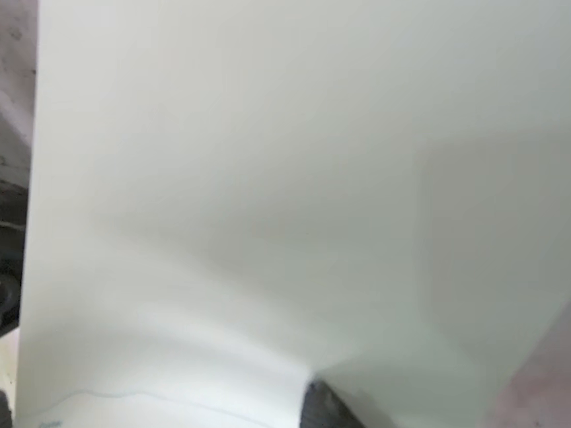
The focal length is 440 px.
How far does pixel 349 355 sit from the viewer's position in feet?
0.326

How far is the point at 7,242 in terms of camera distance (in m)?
0.081

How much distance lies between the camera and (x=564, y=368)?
0.101 m

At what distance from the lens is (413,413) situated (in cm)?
10.3

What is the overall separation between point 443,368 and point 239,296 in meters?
0.038

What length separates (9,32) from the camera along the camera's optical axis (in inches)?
3.43

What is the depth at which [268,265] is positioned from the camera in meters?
0.092

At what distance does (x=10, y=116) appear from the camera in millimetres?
98

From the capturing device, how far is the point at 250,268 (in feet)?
0.304

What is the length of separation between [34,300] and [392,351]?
7.6cm

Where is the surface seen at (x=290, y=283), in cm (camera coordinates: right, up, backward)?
(0.0, -1.2, -9.3)

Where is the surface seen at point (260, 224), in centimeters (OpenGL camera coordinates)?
(-0.5, -0.2, -8.8)

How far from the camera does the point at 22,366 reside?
10.3 centimetres

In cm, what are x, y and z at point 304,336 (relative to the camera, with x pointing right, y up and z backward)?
(0.2, -2.3, -9.9)
